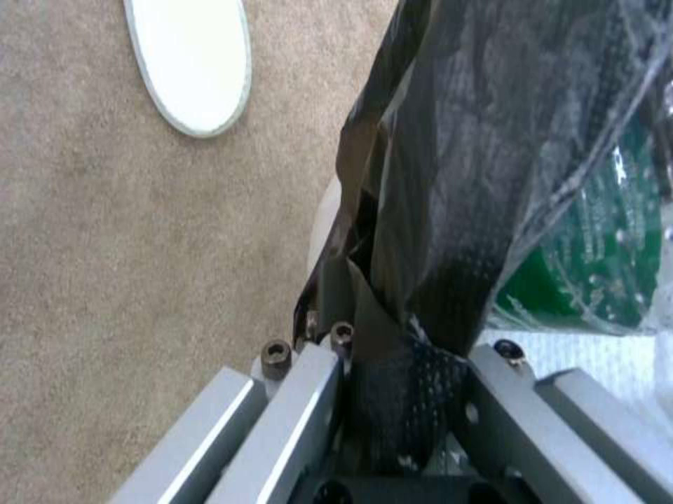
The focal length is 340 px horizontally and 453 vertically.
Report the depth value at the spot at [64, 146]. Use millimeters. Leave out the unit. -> 298
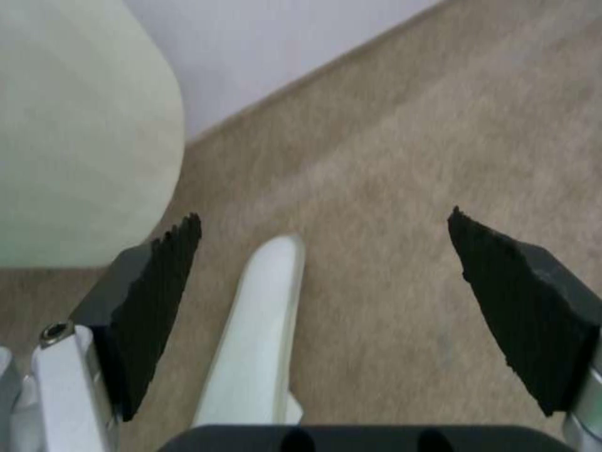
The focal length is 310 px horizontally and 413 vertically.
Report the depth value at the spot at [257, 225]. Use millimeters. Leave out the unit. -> 431
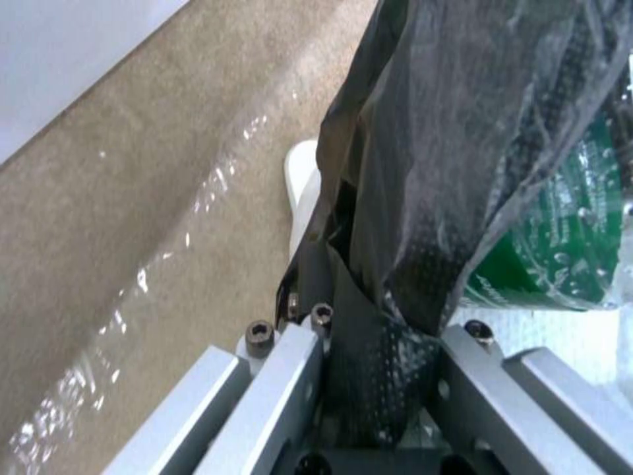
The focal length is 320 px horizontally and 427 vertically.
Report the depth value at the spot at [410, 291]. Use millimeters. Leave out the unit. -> 75
